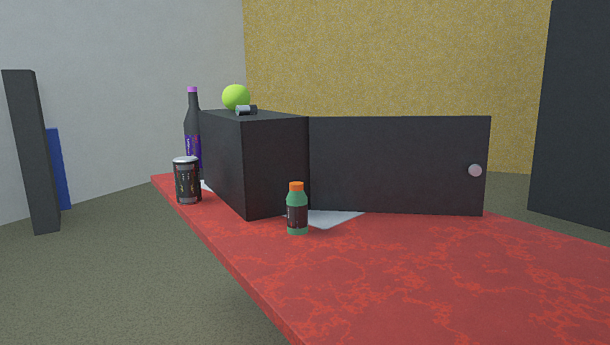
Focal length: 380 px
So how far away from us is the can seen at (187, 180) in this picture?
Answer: 0.997 metres
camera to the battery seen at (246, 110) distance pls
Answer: 0.953 metres
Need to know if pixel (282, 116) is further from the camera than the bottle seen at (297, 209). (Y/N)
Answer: Y
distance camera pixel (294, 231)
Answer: 0.801 metres
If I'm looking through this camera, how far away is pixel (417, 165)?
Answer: 0.870 metres
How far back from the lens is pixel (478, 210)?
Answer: 0.870 metres
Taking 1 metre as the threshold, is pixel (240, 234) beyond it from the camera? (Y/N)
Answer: N
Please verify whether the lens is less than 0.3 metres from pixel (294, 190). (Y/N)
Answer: N
